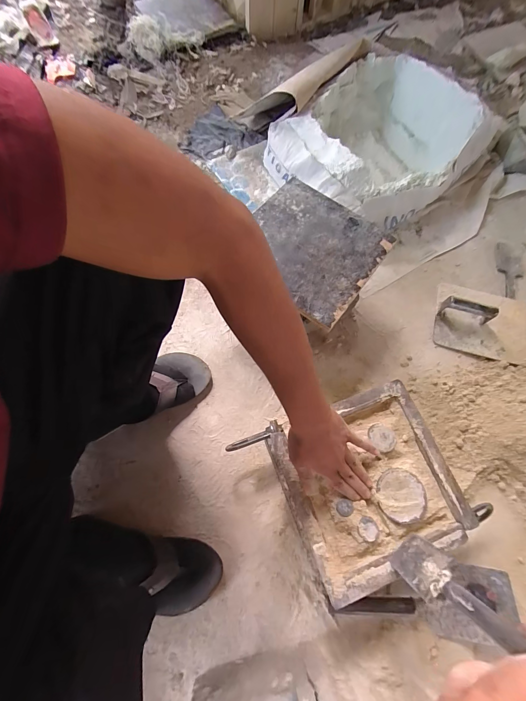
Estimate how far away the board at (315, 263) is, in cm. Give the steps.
Edge pixels: (253, 214), (363, 286)
Real size ≈ 24.1 cm
Size in pixels = √((363 - 253)² + (286 - 214)²) = 131 px
Focal length ≈ 290 px
Depth = focal length · real size / size in pixels = 290 · 24.1 / 131 = 53.4 cm
